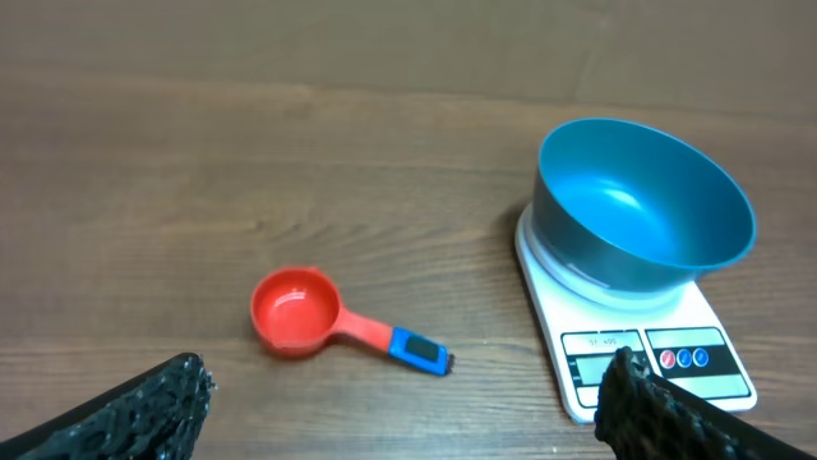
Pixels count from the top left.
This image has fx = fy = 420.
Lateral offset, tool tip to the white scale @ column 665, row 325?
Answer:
right: 20.9cm
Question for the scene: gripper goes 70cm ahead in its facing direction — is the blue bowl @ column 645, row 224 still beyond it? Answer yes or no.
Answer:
no
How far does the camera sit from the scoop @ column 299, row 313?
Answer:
32.0cm
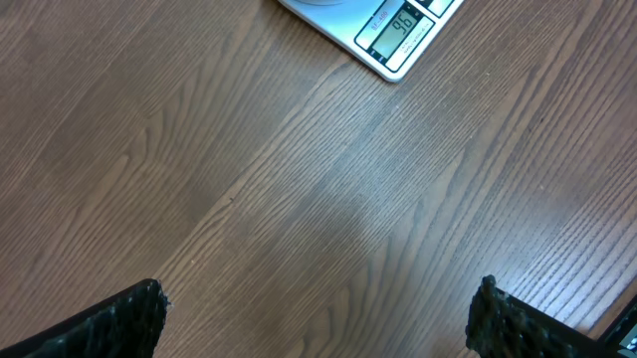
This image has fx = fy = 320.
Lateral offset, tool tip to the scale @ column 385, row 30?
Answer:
right: 6.6cm
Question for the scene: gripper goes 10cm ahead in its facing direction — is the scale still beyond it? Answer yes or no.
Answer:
yes
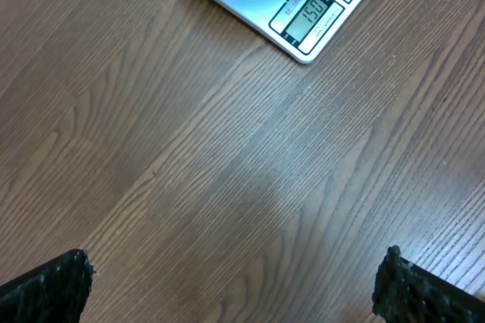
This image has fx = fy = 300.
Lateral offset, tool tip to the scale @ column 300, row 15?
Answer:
right: 7.1cm
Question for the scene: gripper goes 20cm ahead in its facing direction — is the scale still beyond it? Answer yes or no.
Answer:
yes
